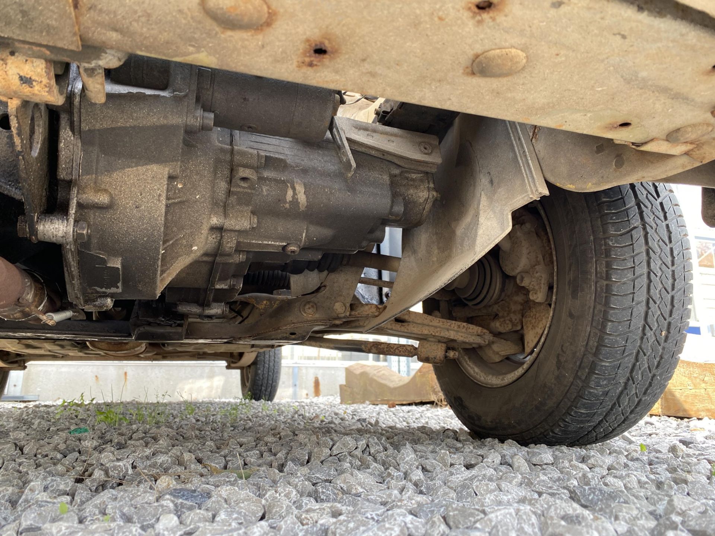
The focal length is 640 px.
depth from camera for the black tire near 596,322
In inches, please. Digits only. 45
